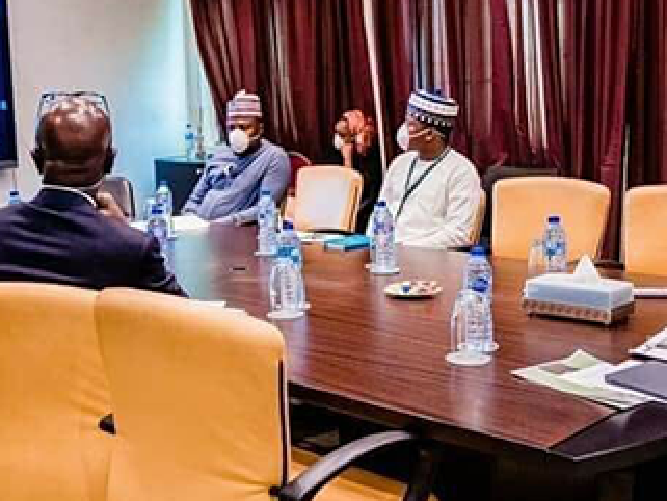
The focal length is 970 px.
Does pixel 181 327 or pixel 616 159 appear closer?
pixel 181 327

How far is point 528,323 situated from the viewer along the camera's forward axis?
2368 mm

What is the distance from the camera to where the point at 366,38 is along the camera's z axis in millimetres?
5501

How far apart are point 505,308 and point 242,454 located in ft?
3.57

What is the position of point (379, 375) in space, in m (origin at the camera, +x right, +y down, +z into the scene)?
(0.10, 0.26, 2.00)

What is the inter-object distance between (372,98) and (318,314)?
321 centimetres

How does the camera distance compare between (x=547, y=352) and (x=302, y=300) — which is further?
(x=302, y=300)

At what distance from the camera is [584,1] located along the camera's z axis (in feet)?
14.8

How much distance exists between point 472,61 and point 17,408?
11.7ft

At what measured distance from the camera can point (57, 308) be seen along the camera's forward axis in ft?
6.36

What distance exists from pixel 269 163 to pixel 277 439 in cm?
314

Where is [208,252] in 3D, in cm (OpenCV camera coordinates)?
(-44, 1, 349)

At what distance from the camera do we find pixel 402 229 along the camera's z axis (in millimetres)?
4080

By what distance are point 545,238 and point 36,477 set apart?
1.68 meters

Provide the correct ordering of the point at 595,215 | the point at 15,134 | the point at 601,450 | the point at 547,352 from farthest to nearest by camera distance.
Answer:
the point at 15,134 → the point at 595,215 → the point at 547,352 → the point at 601,450

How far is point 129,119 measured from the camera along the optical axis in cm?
633

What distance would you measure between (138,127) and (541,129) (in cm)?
279

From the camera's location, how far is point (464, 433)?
1.69m

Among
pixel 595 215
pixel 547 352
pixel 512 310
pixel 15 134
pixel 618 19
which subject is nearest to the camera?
pixel 547 352

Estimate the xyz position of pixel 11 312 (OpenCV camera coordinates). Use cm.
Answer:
(-63, 12, 195)

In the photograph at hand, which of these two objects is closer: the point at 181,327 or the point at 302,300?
the point at 181,327

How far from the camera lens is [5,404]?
6.70 ft

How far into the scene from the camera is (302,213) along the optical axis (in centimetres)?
443
